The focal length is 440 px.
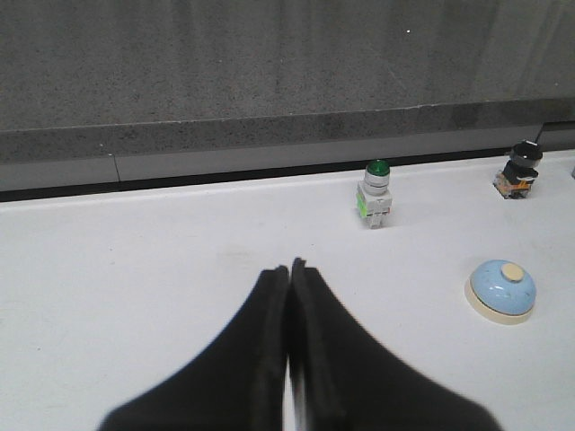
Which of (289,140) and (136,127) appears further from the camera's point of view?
(289,140)

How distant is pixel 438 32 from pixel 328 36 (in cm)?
19.3

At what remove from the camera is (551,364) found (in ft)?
1.30

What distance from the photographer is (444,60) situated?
2.169 ft

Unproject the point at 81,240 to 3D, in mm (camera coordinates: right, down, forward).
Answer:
(-224, 48, 481)

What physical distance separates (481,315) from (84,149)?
0.45 m

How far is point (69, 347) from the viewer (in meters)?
0.39

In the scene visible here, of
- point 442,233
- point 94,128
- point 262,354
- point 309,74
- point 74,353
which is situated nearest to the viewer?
point 262,354

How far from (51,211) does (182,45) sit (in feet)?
1.01

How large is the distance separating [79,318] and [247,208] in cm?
21.3

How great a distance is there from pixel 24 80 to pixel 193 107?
0.727ft

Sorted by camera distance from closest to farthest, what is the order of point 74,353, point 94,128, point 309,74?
point 74,353, point 94,128, point 309,74

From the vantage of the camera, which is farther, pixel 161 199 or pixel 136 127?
pixel 161 199

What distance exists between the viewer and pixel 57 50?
0.62 meters

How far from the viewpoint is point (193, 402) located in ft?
0.20

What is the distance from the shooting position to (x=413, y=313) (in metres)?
0.43

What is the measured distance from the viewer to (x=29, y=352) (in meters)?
0.38

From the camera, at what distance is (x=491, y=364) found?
393mm

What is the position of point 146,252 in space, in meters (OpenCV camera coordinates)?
(-0.151, 0.061, 0.473)

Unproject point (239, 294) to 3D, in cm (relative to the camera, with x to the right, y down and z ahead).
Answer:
(-4.8, 9.9, 43.8)

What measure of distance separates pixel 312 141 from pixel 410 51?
257 millimetres

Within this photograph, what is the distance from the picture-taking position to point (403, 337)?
16.18 inches

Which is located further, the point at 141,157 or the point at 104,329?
the point at 141,157
